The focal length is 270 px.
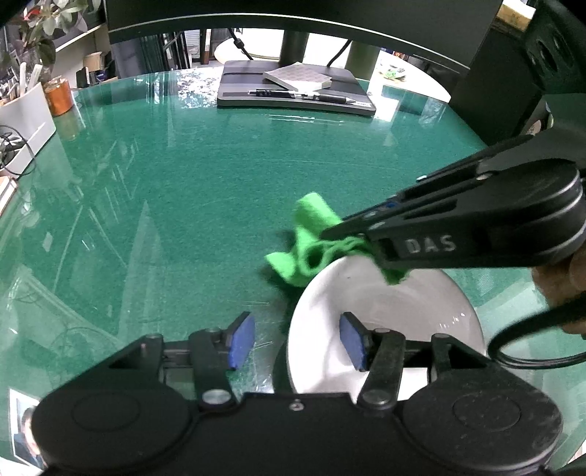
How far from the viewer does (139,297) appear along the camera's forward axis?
0.161 meters

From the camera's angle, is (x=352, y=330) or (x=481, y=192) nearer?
(x=481, y=192)

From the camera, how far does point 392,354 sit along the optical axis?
0.261 feet

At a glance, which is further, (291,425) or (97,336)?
(97,336)

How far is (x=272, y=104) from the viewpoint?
1.017ft

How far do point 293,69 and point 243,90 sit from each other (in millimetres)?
103

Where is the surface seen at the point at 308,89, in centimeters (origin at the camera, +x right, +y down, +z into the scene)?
(1.4, -21.9, 32.1)

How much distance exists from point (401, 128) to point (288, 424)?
0.398 metres

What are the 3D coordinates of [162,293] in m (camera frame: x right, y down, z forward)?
(-0.092, 0.028, 0.166)

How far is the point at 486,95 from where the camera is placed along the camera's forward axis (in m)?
0.361

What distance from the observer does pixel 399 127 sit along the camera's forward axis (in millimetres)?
345

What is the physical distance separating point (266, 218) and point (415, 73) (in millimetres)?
885

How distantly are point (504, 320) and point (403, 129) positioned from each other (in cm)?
28.7

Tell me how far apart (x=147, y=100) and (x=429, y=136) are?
42.1cm

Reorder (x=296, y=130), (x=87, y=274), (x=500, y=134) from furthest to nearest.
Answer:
1. (x=500, y=134)
2. (x=296, y=130)
3. (x=87, y=274)

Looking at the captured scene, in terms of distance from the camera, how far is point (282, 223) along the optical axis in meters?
0.213

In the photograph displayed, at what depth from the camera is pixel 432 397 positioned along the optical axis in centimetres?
5.5

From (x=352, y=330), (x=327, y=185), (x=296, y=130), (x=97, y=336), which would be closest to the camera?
(x=352, y=330)

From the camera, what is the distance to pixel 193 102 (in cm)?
30.6

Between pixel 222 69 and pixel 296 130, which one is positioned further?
pixel 222 69

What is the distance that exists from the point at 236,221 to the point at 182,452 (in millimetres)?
181

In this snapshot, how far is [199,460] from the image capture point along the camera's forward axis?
3.9 centimetres

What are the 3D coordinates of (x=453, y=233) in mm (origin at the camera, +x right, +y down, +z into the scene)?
(45, -5, 69)
